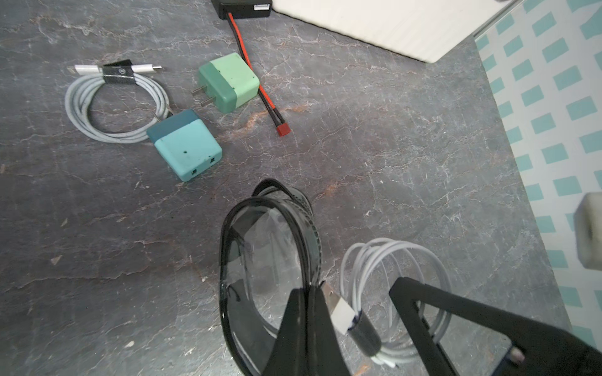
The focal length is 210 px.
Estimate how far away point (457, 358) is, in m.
0.25
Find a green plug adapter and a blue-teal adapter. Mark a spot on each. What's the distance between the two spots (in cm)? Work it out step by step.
Green plug adapter: pixel (228, 82), depth ≈ 20.3 cm
Blue-teal adapter: pixel (185, 146), depth ≈ 17.4 cm
Gap across the image ≈ 6.7 cm
Depth gap = 20.3 − 17.4 = 2.9 cm
Distance = √(gap across the image² + depth gap²) = √(6.7² + 2.9²) = 7.3 cm
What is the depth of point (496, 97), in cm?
49.0
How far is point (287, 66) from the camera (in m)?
0.27
